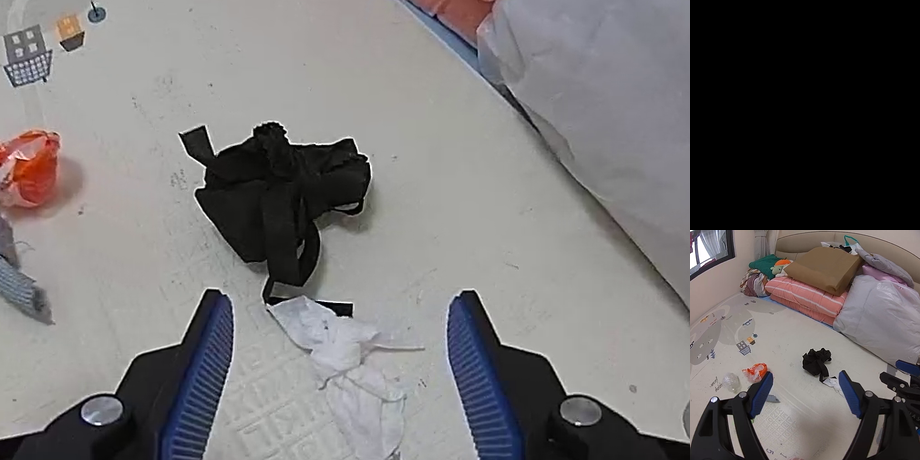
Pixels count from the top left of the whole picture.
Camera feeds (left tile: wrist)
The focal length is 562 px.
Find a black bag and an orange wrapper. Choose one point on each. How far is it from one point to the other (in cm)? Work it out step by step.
Black bag: at (283, 187), depth: about 37.9 cm
Orange wrapper: at (18, 167), depth: about 38.9 cm
Difference in the image plane: about 21.5 cm
Depth difference = 38.9 - 37.9 = 1.0 cm
Total distance = sqrt(difference in the image plane^2 + depth difference^2) = sqrt(21.5^2 + 1.0^2) = 21.5 cm
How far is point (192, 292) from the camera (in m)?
0.39
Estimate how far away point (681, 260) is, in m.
0.34
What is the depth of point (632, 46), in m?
0.33
